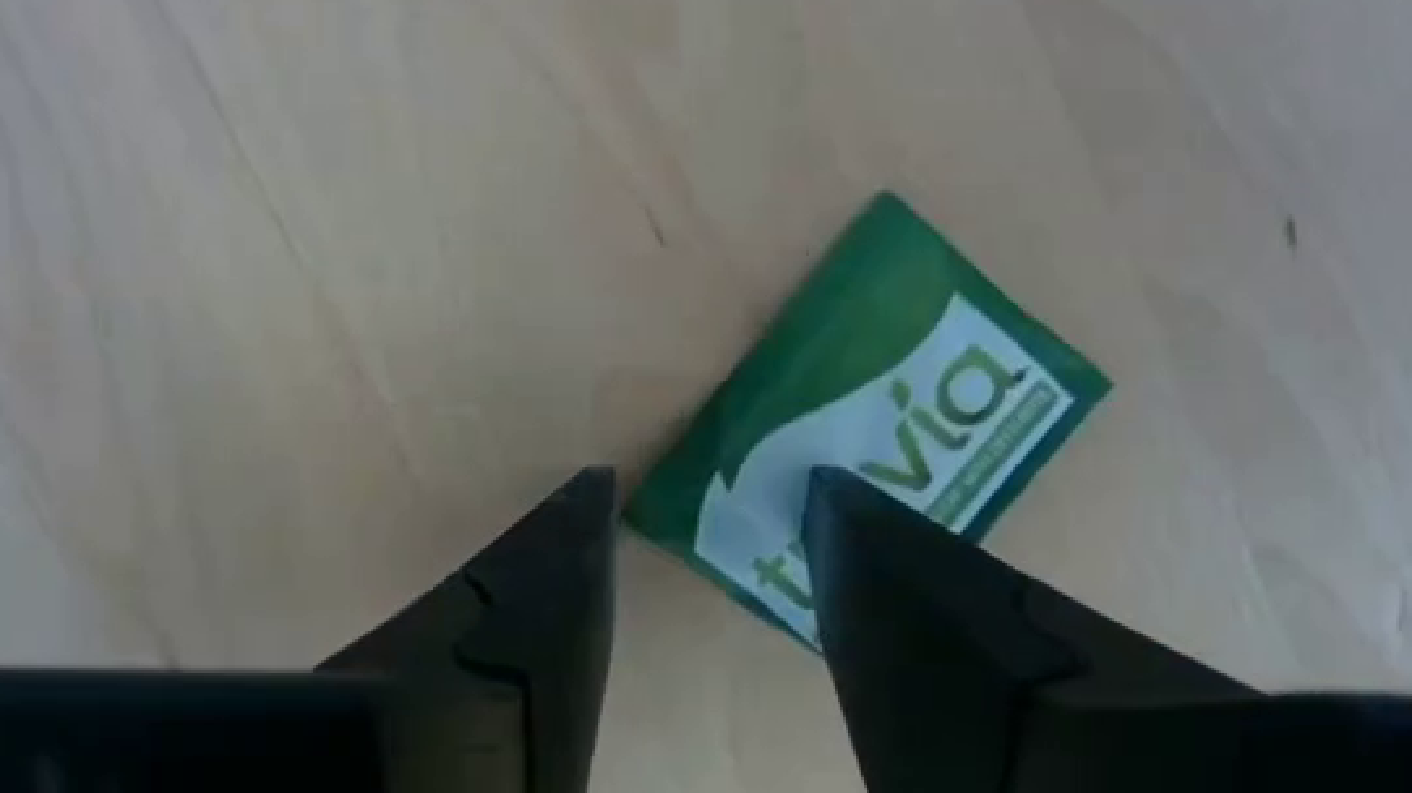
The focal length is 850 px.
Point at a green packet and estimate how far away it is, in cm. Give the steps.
Position in the image: (904, 384)
Endpoints: (734, 592), (996, 287)
Size in pixels = √((996 - 734)² + (592 - 287)²) = 402 px
True size ≈ 4.9 cm
Depth = focal length × true size / size in pixels = 850 × 4.9 / 402 = 10.4 cm
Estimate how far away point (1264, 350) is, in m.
0.105
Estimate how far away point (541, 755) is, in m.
0.065
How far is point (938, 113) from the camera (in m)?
0.101
